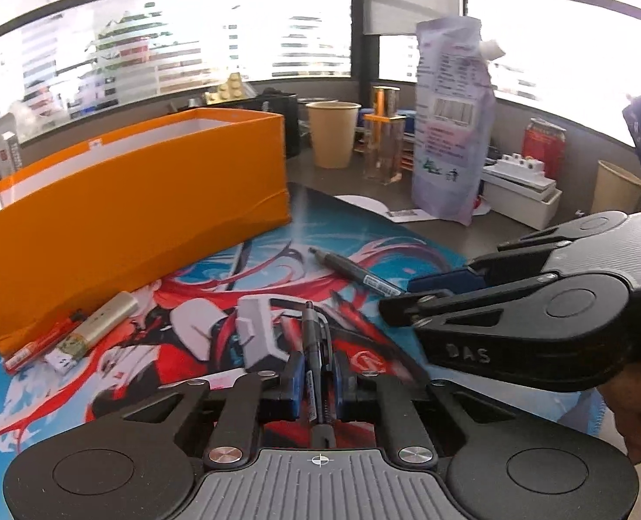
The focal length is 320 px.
point (539,211) depth value: 302 mm
viewer distance to point (275,366): 171 mm
deeper object, point (222,421) vs point (377,71): point (377,71)
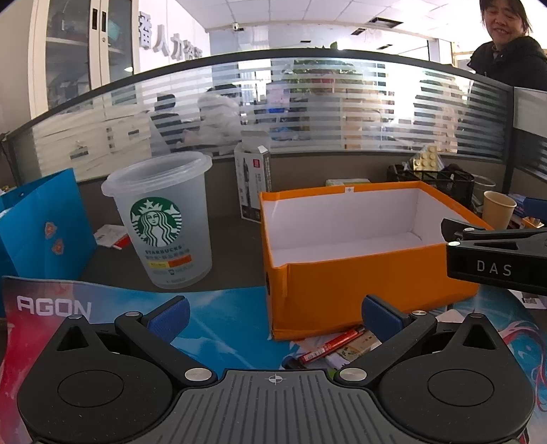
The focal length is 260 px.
point (361,289) depth value: 249 mm
viewer distance to point (418,75): 450 mm
deeper object, point (212,30) vs point (131,245): point (212,30)
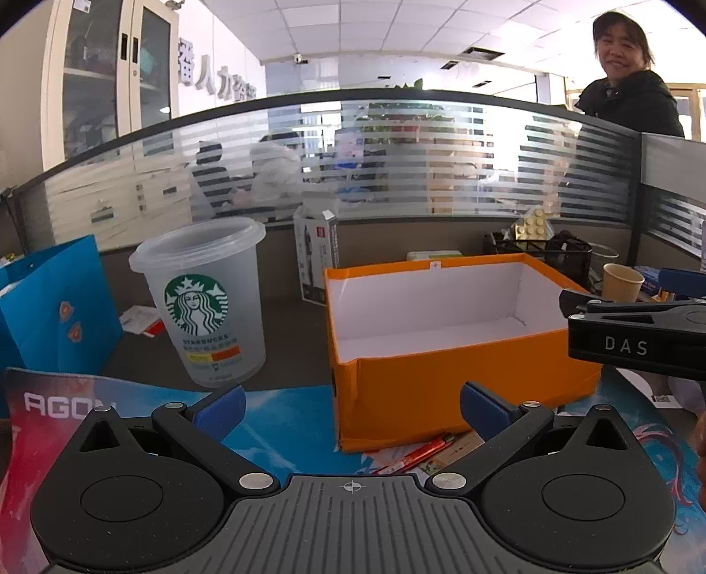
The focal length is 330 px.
point (275,119) depth value: 463 mm
viewer distance to point (318,109): 458 mm
deeper object, point (455,62) vs point (200,84): point (455,62)
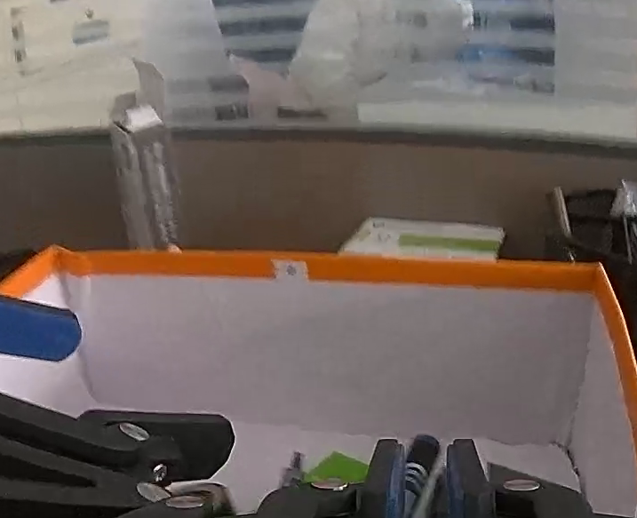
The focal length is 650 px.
point (173,18) depth value: 452 mm
viewer distance to point (197,42): 452 mm
deeper object, point (306,289) vs point (251,102): point (251,102)
